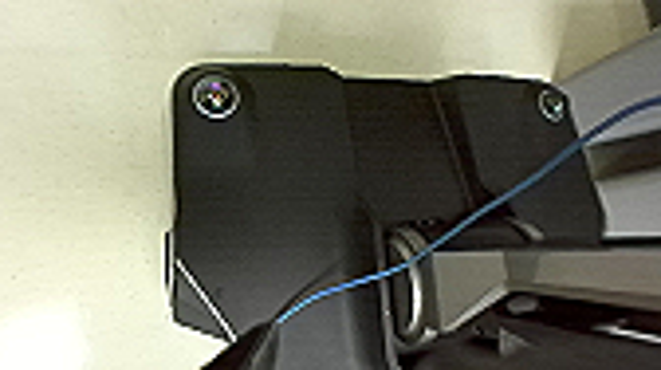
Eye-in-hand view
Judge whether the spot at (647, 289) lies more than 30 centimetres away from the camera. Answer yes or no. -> No.
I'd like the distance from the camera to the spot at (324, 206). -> 44.2 centimetres.
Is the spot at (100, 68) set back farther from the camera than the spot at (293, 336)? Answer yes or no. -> Yes.
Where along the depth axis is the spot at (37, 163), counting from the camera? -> 63.0 centimetres.
